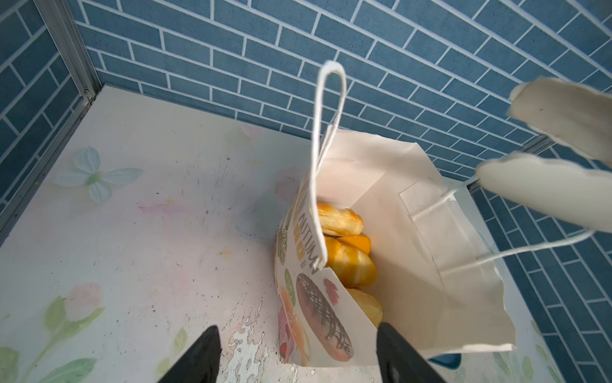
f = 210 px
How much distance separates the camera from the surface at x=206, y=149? Around 0.482 m.
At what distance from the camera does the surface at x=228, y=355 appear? Around 0.311 m.
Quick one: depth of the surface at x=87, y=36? Around 0.418 m.
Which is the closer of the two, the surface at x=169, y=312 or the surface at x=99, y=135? The surface at x=169, y=312.
